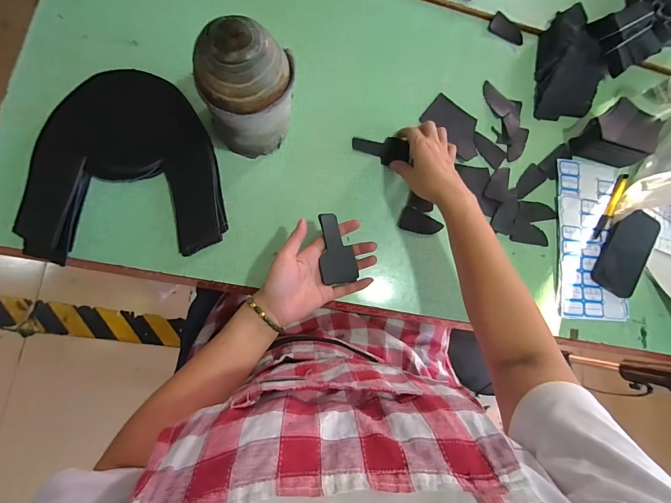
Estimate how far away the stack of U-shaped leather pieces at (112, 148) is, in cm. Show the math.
Edge pixels: (13, 225), (227, 225)
Physical size parallel to the image plane: about 28.1 cm
Size in the image = 227 - 13 = 214 px
Focal length: about 330 px
Distance from the camera = focal length * physical size / size in the image = 330 * 28.1 / 214 = 43.3 cm
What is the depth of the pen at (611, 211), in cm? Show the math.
Edge pixels: (626, 174), (595, 239)
Physical size parallel to the image plane: about 12.4 cm
Size in the image = sqrt((626 - 595)^2 + (239 - 174)^2) = 72 px
Distance from the camera = focal length * physical size / size in the image = 330 * 12.4 / 72 = 56.8 cm
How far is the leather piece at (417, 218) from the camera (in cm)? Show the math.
Edge pixels: (400, 214), (439, 231)
Physical size parallel to the image plane: about 6.5 cm
Size in the image = sqrt((439 - 400)^2 + (231 - 214)^2) = 43 px
Distance from the camera = focal length * physical size / size in the image = 330 * 6.5 / 43 = 49.9 cm
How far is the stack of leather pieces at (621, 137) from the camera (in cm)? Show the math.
Edge pixels: (569, 152), (663, 122)
Physical size parallel to the image plane: about 16.4 cm
Size in the image = sqrt((663 - 569)^2 + (152 - 122)^2) = 99 px
Distance from the camera = focal length * physical size / size in the image = 330 * 16.4 / 99 = 54.7 cm
